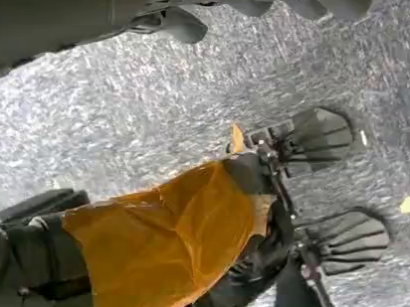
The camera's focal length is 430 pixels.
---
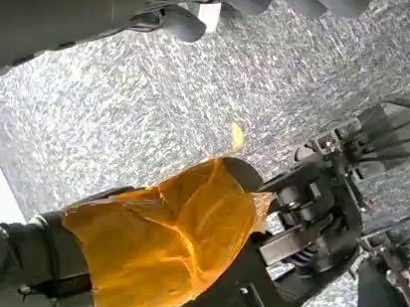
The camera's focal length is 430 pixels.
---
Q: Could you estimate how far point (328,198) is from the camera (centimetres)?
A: 32.2 cm.
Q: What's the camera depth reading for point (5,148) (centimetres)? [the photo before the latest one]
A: 126.8 cm.
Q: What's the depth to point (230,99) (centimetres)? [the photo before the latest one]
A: 83.7 cm.
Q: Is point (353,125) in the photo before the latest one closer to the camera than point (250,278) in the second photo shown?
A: No.
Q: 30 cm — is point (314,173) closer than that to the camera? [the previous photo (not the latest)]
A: No.
